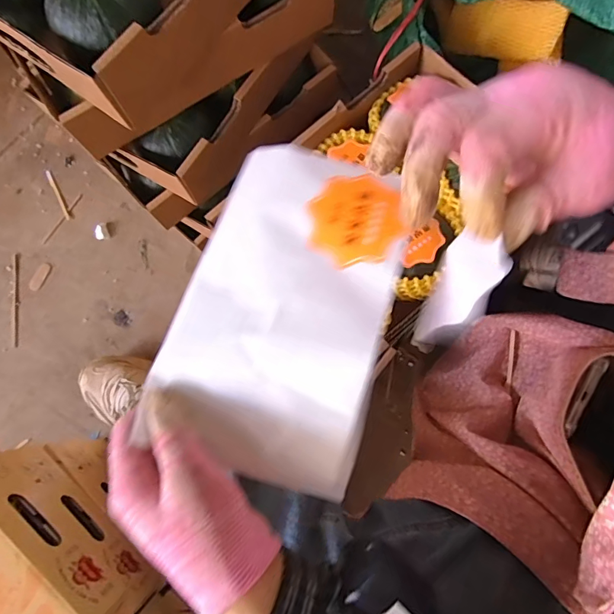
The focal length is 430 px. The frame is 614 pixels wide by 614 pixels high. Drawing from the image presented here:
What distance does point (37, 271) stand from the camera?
699mm

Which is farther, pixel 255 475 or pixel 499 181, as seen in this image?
pixel 255 475

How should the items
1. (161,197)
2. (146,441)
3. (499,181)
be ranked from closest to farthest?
(499,181) < (146,441) < (161,197)

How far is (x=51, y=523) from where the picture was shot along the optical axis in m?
0.422

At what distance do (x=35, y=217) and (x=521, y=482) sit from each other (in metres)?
0.785

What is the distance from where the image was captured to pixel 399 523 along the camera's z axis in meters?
0.370

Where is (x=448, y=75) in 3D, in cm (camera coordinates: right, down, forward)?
(15.1, -24.7, 46.1)

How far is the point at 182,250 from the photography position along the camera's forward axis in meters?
0.709

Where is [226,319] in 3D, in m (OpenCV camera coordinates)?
(-0.049, 0.008, 0.262)

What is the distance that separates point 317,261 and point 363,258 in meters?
0.027

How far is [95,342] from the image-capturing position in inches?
26.85

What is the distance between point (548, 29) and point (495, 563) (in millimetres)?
563

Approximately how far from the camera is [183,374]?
0.262 metres

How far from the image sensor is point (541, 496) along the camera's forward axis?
39.4 cm

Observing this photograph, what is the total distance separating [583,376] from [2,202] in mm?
853

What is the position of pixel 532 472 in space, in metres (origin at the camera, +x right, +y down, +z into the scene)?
(0.217, 0.159, 0.415)

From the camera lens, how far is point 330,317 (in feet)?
0.844

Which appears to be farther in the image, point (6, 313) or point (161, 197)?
point (6, 313)

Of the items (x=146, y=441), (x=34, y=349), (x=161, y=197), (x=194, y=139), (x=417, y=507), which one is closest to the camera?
(x=146, y=441)

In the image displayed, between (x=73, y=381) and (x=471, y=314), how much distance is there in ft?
2.181

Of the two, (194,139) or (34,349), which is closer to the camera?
(194,139)

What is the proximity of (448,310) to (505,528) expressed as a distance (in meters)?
0.268

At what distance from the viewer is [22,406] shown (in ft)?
2.167
